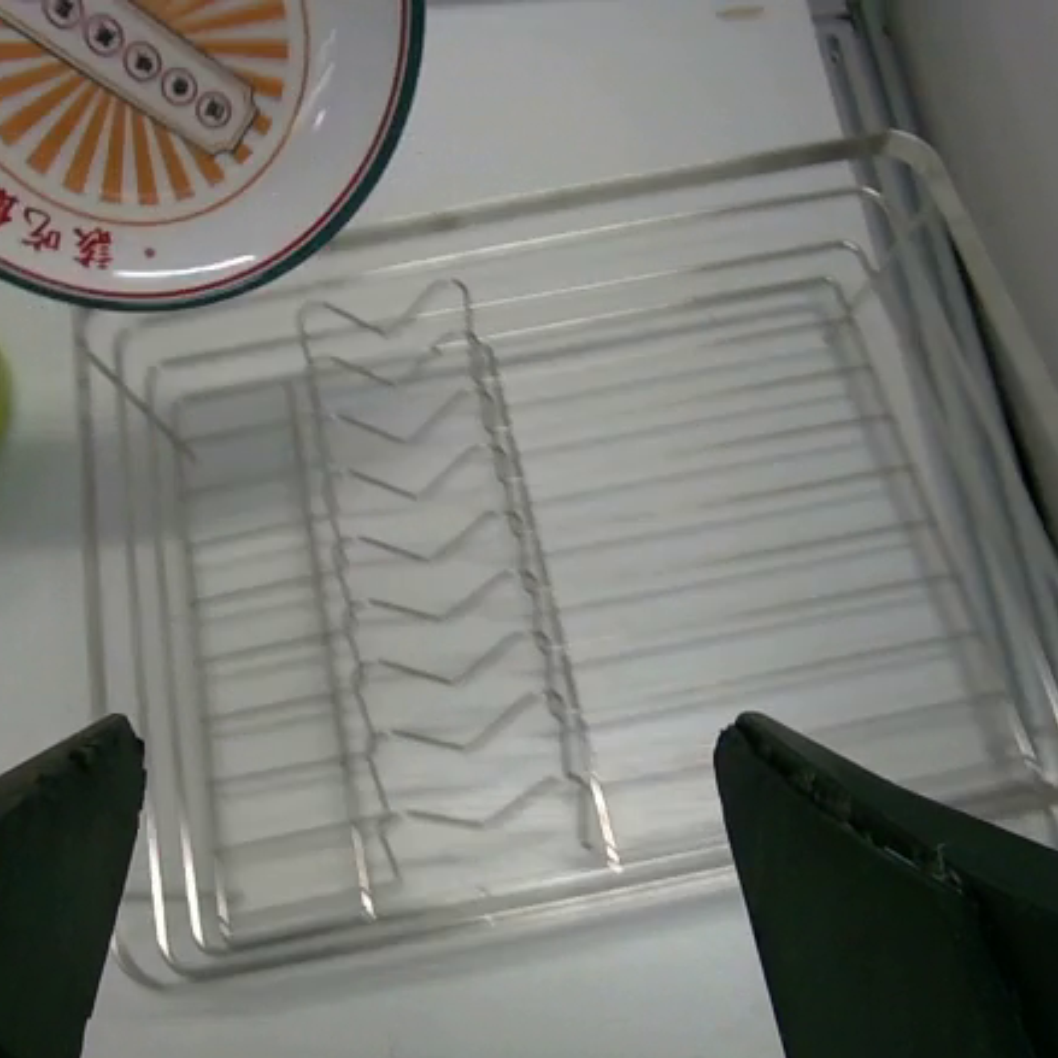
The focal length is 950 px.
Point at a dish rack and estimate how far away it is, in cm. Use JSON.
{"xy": [557, 480], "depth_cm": 49.1}
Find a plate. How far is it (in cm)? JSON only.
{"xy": [124, 155], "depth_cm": 30.1}
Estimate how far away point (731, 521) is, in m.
0.480
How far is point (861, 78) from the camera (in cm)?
58.7
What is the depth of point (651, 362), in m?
0.513
